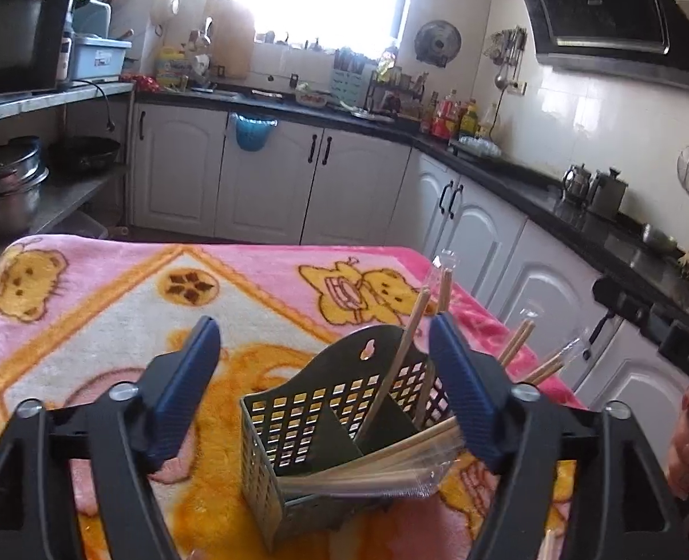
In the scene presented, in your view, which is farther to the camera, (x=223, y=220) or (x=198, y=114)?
(x=223, y=220)

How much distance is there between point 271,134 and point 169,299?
3.644 feet

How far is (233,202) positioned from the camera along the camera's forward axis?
1.479 metres

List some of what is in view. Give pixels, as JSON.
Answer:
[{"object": "mesh caddy", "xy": [320, 450]}]

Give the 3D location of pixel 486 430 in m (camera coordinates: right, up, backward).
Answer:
(0.035, -0.037, -0.076)

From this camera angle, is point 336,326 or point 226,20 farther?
point 226,20

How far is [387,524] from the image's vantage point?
0.251 metres

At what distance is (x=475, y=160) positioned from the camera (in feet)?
3.743

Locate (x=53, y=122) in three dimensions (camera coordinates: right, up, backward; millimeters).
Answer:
(-1232, 626, -1000)

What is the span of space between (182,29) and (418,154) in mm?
1439

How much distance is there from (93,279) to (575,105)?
1729mm

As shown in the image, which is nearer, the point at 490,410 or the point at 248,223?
the point at 490,410

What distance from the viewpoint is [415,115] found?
5.919ft

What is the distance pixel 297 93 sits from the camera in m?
1.610

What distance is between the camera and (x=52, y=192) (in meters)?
0.825

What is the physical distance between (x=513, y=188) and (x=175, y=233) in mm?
1405

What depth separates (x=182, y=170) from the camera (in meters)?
1.348

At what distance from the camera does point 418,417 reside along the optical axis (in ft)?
0.957
